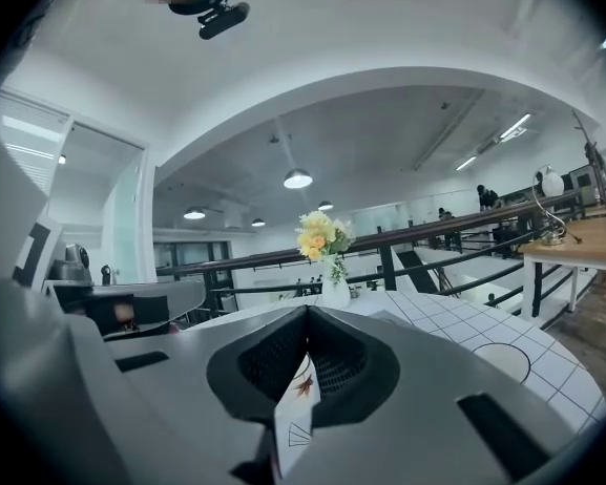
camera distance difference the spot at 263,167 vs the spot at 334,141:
0.6 m
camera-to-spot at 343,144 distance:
3.1 m
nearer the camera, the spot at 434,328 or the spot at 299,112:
The spot at 434,328
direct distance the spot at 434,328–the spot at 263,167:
4.0 m
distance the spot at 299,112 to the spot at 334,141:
1.1 m
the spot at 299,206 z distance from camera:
5.4 m
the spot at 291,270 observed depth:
6.2 m
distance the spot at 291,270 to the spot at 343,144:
4.7 m
